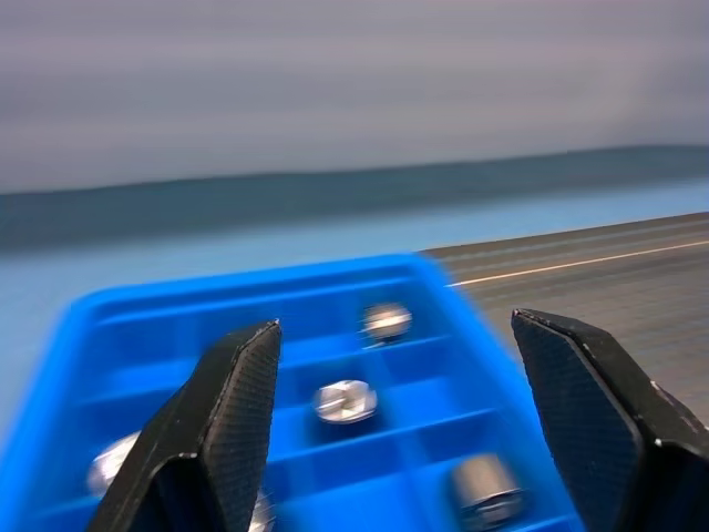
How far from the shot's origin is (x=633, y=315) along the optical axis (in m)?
0.352

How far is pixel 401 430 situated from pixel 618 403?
0.152 m

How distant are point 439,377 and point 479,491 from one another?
0.084 meters

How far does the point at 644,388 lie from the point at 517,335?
0.035 meters

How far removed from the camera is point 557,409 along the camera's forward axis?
0.082 m

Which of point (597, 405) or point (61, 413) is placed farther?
point (61, 413)

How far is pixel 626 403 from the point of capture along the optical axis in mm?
65

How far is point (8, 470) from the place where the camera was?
161 mm

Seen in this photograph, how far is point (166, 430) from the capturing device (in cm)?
6.4

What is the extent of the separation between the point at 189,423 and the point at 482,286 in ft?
1.095

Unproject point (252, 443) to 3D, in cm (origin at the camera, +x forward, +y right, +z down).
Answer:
(7.9, -1.9, 3.1)

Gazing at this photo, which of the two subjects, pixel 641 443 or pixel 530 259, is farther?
pixel 530 259

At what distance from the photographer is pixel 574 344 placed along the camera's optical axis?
0.258ft

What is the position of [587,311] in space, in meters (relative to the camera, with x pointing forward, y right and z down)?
(0.351, 0.187, 0.034)

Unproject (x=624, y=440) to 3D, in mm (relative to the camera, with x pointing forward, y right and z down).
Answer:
(63, 39, 25)

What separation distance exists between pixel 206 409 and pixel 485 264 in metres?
0.365

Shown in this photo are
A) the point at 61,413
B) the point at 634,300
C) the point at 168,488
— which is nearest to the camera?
the point at 168,488

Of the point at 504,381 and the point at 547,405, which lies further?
the point at 504,381

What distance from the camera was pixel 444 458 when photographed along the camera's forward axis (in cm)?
21.9

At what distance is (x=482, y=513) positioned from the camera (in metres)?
0.186

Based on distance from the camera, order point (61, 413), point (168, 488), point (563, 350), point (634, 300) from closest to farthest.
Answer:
point (168, 488), point (563, 350), point (61, 413), point (634, 300)

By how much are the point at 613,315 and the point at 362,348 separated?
0.213 m

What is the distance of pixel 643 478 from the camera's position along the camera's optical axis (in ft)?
0.200
